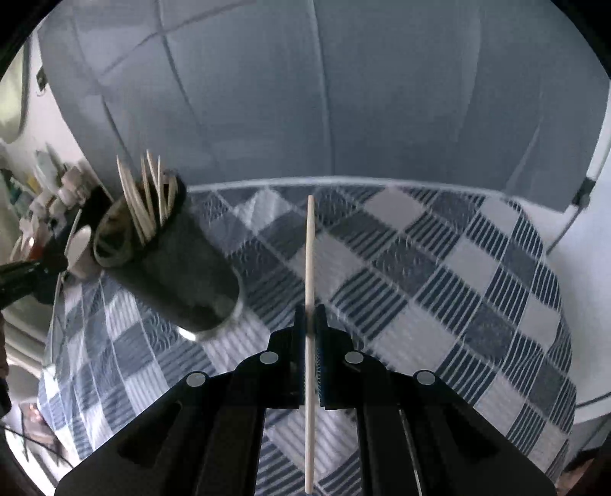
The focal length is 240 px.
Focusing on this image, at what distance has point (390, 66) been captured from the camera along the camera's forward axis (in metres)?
0.212

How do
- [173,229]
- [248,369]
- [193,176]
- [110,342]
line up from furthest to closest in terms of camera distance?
[193,176], [110,342], [173,229], [248,369]

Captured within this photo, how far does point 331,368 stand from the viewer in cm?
7.9

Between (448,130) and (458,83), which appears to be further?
(448,130)

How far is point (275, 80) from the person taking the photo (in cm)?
25.0

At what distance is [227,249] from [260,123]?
198 millimetres

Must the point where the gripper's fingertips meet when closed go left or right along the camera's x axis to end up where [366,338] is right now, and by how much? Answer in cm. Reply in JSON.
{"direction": "right", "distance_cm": 6.7}

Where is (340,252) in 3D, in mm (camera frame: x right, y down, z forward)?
(48, -2, 310)

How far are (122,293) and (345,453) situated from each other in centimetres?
40.4

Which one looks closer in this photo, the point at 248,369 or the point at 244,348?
the point at 248,369

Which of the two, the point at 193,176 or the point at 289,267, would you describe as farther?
the point at 193,176

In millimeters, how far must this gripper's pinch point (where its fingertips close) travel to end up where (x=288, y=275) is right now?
171

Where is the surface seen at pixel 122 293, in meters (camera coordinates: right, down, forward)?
(-0.313, 0.069, 0.311)

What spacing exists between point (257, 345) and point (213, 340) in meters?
0.058

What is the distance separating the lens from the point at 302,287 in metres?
0.286

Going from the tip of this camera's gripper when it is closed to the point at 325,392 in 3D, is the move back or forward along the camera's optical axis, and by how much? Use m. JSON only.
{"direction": "back", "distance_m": 0.059}

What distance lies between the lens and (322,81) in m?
0.247

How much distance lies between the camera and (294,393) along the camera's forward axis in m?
0.070

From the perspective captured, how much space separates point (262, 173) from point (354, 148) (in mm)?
168

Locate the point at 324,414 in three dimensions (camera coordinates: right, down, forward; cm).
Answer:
(2.0, 16.2, 19.7)

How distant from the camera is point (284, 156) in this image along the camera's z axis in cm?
36.1

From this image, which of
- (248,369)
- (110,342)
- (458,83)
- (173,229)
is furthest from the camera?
(110,342)

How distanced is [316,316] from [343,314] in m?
0.156

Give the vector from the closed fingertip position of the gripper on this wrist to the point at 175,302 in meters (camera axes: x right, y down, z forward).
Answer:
(-0.119, 0.008, 0.062)

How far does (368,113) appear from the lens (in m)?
0.277

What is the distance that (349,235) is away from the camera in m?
0.326

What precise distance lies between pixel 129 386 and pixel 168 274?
22.1 centimetres
